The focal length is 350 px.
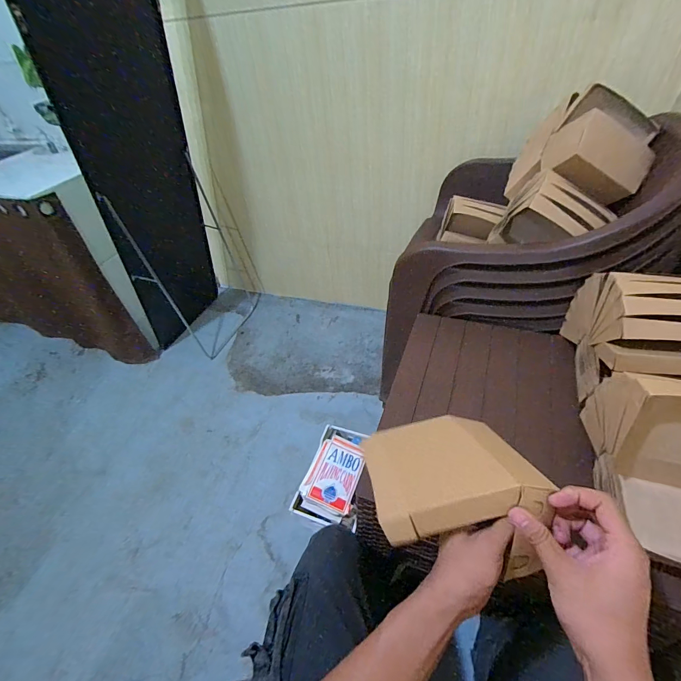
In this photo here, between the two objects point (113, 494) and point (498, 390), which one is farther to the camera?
point (113, 494)

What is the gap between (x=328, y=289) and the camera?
6.034ft

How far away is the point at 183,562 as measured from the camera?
104.0 cm

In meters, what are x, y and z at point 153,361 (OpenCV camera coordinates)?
(-0.831, 0.096, 1.563)

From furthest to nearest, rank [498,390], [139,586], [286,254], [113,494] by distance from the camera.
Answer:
[286,254] → [113,494] → [139,586] → [498,390]

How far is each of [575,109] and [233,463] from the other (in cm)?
135.9

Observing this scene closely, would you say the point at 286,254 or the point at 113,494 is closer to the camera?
the point at 113,494

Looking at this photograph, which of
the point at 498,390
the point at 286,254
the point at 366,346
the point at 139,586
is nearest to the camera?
the point at 498,390

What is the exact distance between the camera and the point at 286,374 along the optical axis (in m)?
1.49

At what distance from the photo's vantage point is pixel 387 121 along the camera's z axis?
1.21m

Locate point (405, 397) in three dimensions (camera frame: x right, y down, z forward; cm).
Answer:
(12.0, 10.5, 65.1)

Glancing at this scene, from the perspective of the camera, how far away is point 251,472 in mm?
1193

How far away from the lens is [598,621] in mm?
274

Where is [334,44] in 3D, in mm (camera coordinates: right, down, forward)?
(-20, -946, 1123)

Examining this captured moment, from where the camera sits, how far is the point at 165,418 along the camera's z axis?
1351 mm

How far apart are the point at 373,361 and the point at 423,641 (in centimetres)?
121.0

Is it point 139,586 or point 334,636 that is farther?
point 139,586

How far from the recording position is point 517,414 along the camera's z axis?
2.013 feet

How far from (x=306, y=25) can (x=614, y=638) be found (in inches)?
59.35

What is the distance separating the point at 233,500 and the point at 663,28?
5.706ft

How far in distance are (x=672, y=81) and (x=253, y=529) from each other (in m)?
1.68

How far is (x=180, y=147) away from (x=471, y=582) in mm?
1687

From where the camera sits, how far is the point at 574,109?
0.77m
